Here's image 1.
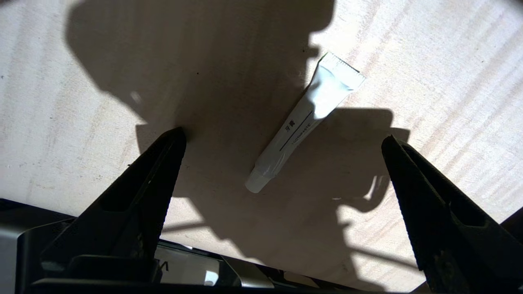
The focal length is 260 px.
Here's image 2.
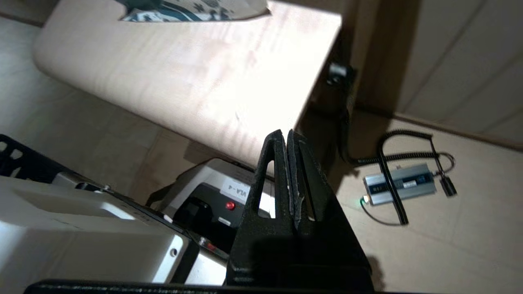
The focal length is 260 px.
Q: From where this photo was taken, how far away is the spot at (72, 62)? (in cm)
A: 41.3 cm.
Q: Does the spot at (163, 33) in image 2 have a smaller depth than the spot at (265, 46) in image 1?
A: No.
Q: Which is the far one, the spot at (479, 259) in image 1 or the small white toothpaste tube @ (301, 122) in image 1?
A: The small white toothpaste tube @ (301, 122) in image 1.
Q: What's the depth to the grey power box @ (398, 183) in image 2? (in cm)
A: 94.9 cm.
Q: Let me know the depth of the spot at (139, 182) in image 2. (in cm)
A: 129.2 cm.
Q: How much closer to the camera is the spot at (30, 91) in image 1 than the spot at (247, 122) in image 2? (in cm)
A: 20.9 cm.
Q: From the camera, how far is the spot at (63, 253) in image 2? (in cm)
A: 23.9 cm.
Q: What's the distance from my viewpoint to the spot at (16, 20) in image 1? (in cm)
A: 9.4 cm.
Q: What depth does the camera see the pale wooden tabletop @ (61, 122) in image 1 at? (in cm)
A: 11.8 cm.
